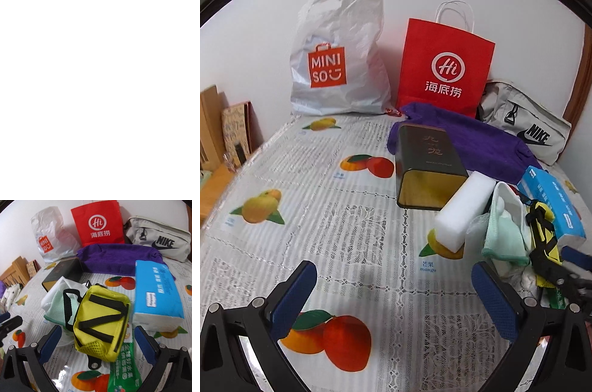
> closer to camera: the Miniso plastic bag near column 338, row 60 or the fruit-print tablecloth near column 338, row 229?
The fruit-print tablecloth
> What's the distance from my viewpoint to the grey Nike bag near column 527, row 126? No need to be exact. Don't use digits.
Forty-one centimetres
> Is it the red paper bag near column 446, row 66 or the dark tin box near column 428, row 168 that's farther from the camera?
The red paper bag
> From where this photo was taken, how far away is the spot at column 461, row 194? No need to be exact. Don't use digits.
Eighteen centimetres
> What's the distance to the spot at column 285, row 139 from the camera position? No need to be exact. Don't use digits.
Thirty-two centimetres
> I'd like the distance from the camera to the spot at column 524, row 115. No need to be exact. Don't use digits.
Forty centimetres
> Is the gap between the camera and the spot at column 453, row 119 smaller than 69 centimetres? Return a boolean.
True
> Where along the depth axis is the spot at column 481, row 103, counting from the camera? No need to be exact. Don't use digits.
Forty-five centimetres
